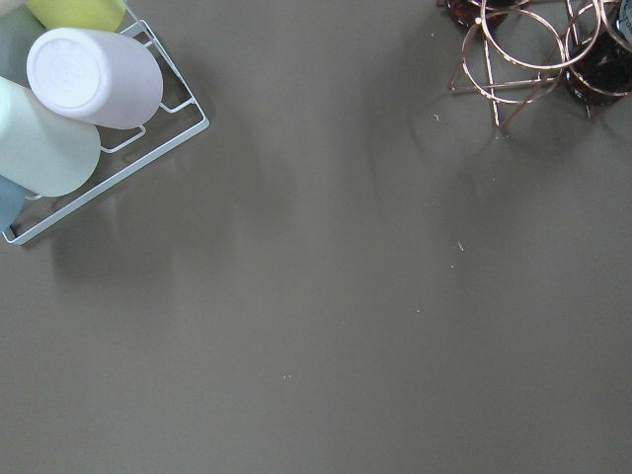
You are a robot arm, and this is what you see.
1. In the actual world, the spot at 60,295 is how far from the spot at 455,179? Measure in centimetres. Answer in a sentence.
From the spot at 60,295 to the spot at 455,179 it is 40.1 cm.
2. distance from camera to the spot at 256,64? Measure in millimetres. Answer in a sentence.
The range from the camera to the spot at 256,64 is 469 mm.
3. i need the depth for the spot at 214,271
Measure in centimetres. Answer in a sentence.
The camera sees the spot at 214,271 at a depth of 44.3 cm.
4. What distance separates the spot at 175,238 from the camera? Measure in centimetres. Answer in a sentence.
The estimated depth of the spot at 175,238 from the camera is 45.0 cm.
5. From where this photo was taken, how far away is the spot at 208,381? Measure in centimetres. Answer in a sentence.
Along the camera's viewing axis, the spot at 208,381 is 43.0 cm out.
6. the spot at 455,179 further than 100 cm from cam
No.
